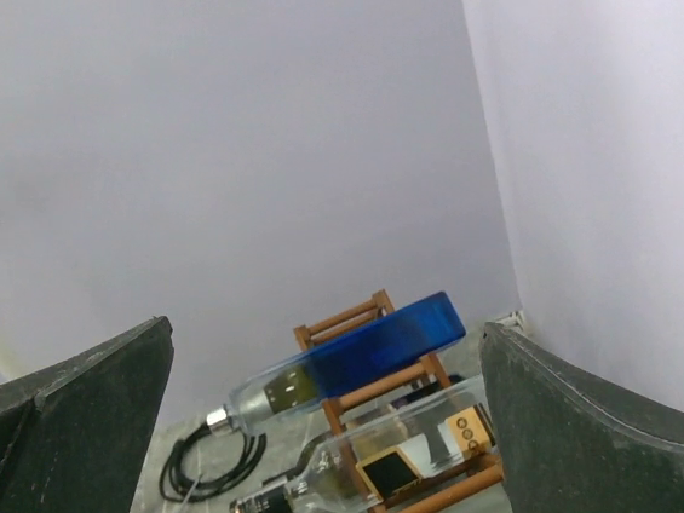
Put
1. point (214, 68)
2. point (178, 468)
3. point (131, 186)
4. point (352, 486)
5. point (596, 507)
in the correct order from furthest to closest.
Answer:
1. point (178, 468)
2. point (131, 186)
3. point (214, 68)
4. point (352, 486)
5. point (596, 507)

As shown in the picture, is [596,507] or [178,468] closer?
[596,507]

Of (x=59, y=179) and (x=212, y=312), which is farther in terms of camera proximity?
(x=212, y=312)

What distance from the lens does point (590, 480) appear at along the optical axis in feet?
0.268

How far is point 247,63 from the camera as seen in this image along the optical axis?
0.734 m

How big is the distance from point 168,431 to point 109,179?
468mm

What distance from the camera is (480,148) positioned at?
814 millimetres

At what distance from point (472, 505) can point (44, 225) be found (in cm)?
72.1

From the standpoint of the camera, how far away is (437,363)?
1.787ft

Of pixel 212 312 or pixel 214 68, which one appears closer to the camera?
pixel 214 68

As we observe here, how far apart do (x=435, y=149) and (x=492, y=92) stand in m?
0.119

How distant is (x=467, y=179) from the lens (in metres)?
0.834

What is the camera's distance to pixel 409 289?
0.909m

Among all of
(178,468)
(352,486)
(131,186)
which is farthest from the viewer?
(178,468)

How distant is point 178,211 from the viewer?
812 millimetres

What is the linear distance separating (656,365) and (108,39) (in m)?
0.769

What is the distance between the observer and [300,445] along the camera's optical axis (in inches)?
32.28

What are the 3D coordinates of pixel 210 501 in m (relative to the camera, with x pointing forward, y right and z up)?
(0.779, -0.199, -0.368)

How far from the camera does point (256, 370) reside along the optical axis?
948 millimetres

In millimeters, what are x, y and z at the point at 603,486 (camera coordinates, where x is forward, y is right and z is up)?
(78, 39, -35)

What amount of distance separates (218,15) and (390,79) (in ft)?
0.821

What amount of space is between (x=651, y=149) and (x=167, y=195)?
639 millimetres

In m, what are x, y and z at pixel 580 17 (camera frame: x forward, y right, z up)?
(0.461, 0.209, 0.210)
